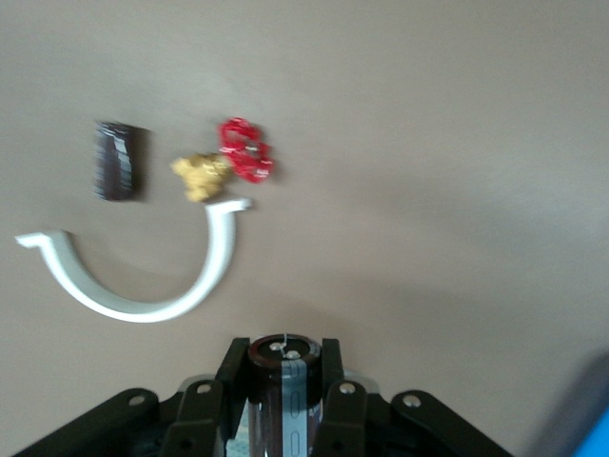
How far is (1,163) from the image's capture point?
323 millimetres

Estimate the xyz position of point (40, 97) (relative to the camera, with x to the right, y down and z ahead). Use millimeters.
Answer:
(-224, -113, 307)

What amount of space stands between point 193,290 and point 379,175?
0.187 meters

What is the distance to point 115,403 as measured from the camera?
108mm

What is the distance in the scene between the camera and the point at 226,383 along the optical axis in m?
0.124

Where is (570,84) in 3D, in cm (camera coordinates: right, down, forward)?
(19.5, -11.0, 27.2)

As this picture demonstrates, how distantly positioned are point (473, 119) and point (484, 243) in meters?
0.100

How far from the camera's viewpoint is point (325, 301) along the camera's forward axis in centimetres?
32.6

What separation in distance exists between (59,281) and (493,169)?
15.59 inches

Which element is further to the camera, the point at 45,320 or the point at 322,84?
the point at 45,320

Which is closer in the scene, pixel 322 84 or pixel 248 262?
pixel 322 84

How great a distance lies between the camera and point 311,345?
0.485ft

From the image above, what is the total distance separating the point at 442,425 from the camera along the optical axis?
98 mm

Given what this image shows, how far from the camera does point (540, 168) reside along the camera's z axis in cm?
28.7

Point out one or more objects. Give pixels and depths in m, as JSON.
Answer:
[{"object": "valve", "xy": [253, 166], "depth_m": 0.266}, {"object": "dark cylindrical capacitor", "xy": [285, 380], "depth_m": 0.130}]

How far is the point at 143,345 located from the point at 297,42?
303 millimetres

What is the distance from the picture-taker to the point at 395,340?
329 mm
